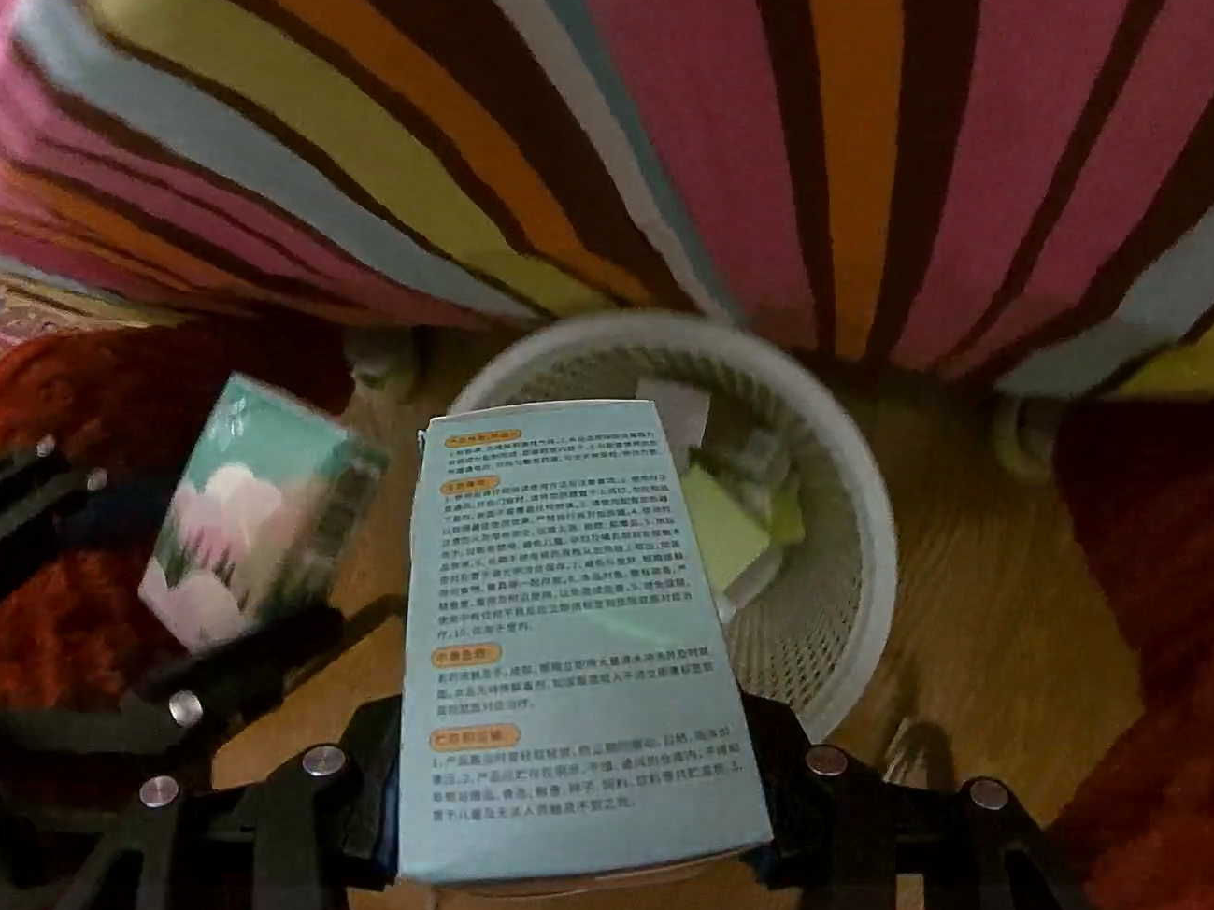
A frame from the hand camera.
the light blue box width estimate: 5.1 centimeters
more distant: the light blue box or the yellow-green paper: the yellow-green paper
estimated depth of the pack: 12.7 centimeters
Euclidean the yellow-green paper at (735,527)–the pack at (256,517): 29.8 centimeters
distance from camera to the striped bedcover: 7.8 centimeters
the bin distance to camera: 22.7 centimeters
